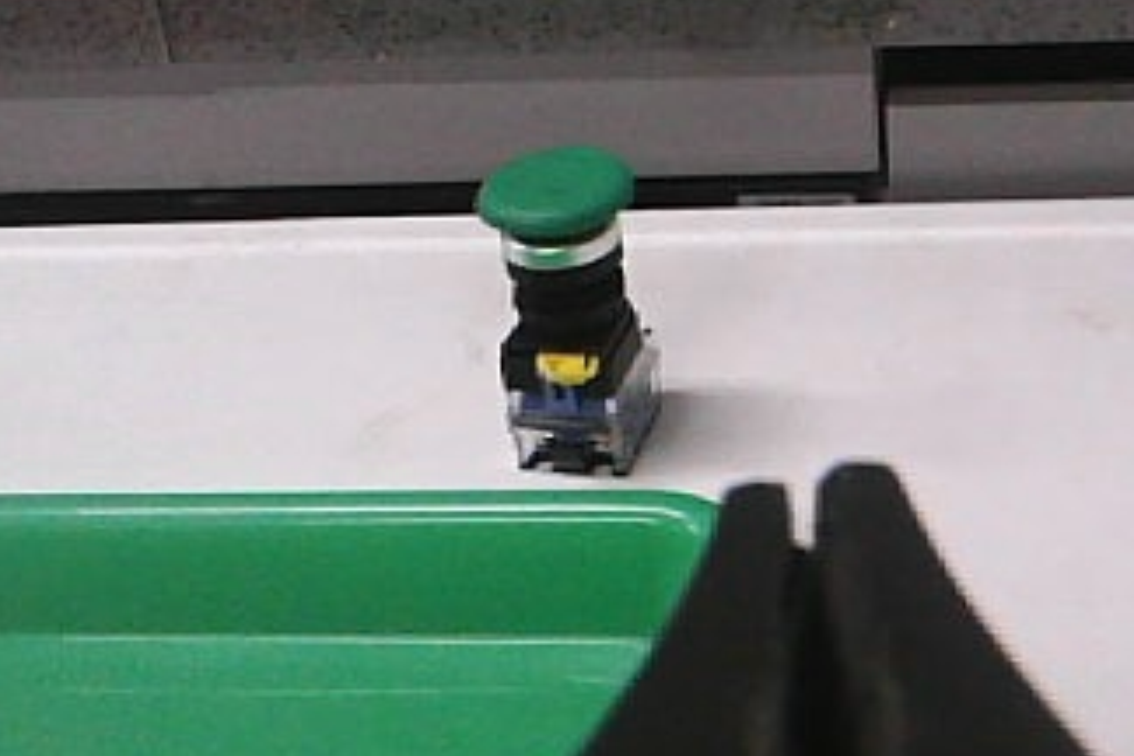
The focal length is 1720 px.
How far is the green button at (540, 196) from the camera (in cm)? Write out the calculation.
Actual size ≈ 3.8 cm
Edges: (477, 196), (631, 196)
Size in pixels = 631 - 477 = 154 px
Depth = focal length × actual size / size in pixels = 1720 × 3.8 / 154 = 42.4 cm
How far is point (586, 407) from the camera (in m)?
0.42
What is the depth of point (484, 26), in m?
0.54
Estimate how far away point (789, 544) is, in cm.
10.1
